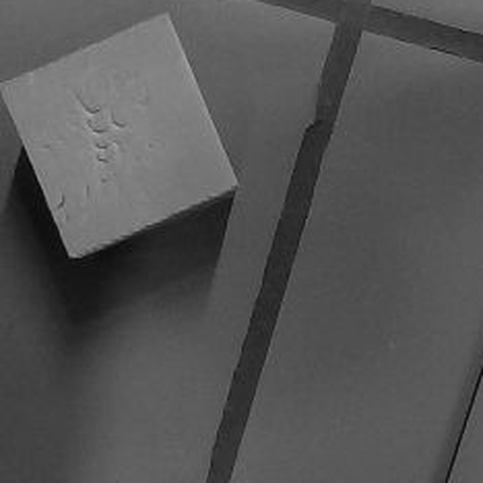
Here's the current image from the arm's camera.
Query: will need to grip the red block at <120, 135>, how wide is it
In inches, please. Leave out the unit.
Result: 2.3
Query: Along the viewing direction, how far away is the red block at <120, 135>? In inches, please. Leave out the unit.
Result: 12.2
